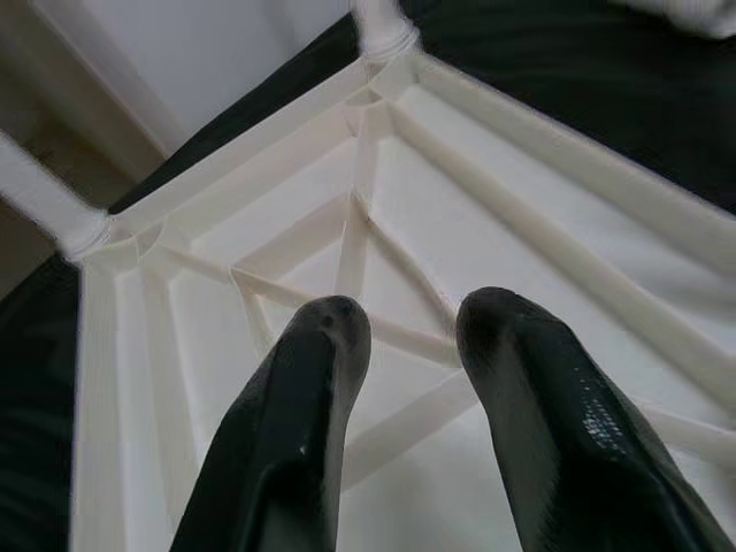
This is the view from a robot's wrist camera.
**Question:** Which of the two, the spot at pixel <436, 145> or the spot at pixel <352, 122>, is further from the camera? Return JSON.
**Answer:** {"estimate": "spot at pixel <352, 122>"}

**Question:** Estimate, in the real 3D scene, the distance from the spot at pixel <352, 122> to the spot at pixel <512, 190>. Answer in m. No need to be exact. Return JSON.
**Answer:** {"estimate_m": 0.14}

**Question:** How far is the spot at pixel <423, 212> from where the picture was taken, in m? No need to be exact. Return JSON.
**Answer:** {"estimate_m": 0.25}

**Question:** Tell me the distance from the viewpoint to the spot at pixel <393, 121>. Answer in m. No need to be exact. Return JSON.
**Answer:** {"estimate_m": 0.31}

**Question:** farther from camera: the spot at pixel <465, 142> than the spot at pixel <512, 190>? Return JSON.
**Answer:** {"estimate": true}

**Question:** How far back from the lens is the spot at pixel <584, 215>, in m? No need to be exact. Return JSON.
**Answer:** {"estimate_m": 0.21}

**Question:** How far off is the spot at pixel <393, 121> from the spot at pixel <465, 142>, in m? No need to be exact. Return JSON.
**Answer:** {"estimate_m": 0.07}

**Question:** how far apart the spot at pixel <436, 145> and the spot at pixel <423, 212>
Answer in m. No need to be exact. Return JSON.
**Answer:** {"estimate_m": 0.05}

